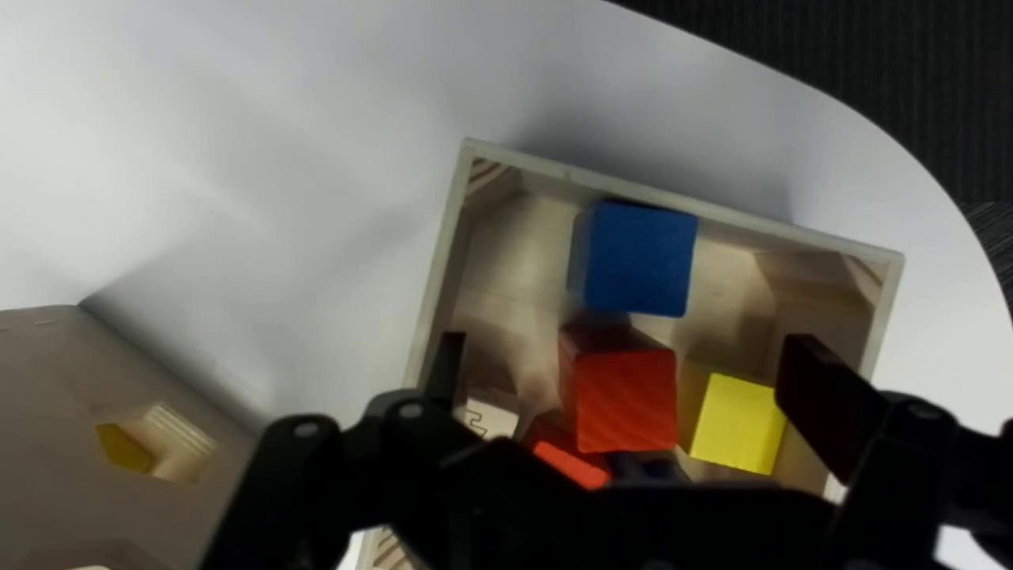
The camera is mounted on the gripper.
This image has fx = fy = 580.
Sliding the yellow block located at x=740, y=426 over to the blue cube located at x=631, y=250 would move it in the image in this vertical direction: up.
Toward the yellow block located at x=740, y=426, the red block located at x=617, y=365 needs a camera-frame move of 4.9 cm right, 2.6 cm down and 3.3 cm forward.
